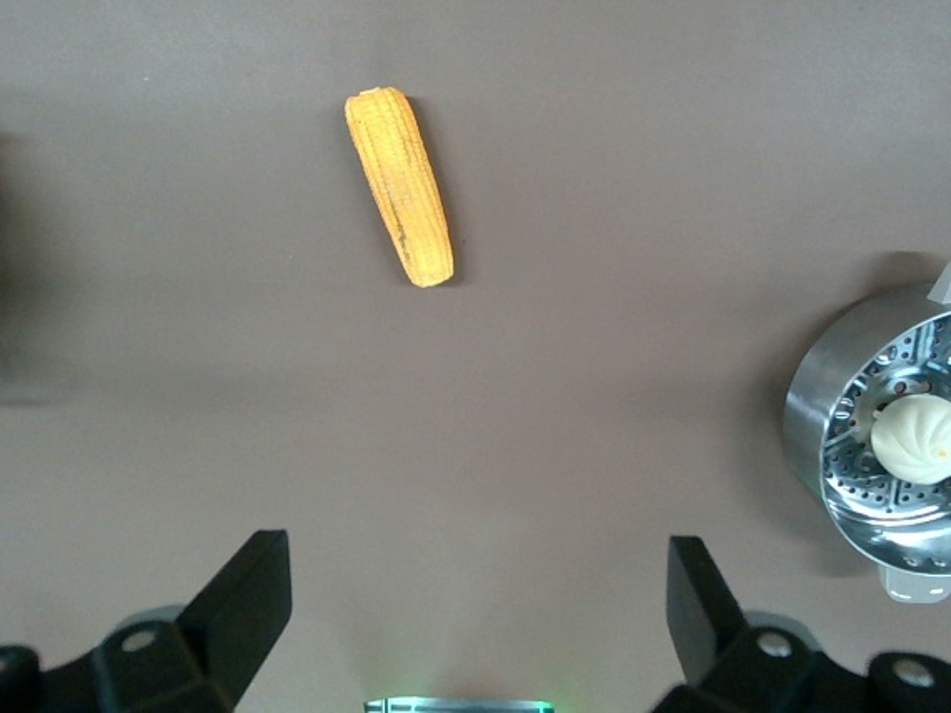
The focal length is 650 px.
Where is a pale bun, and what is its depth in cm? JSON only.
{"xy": [920, 438], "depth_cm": 53.6}
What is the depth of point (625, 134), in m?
0.515
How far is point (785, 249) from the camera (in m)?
0.541
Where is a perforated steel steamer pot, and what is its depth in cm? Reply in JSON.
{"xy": [815, 413], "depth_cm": 51.8}
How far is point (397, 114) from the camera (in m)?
0.473
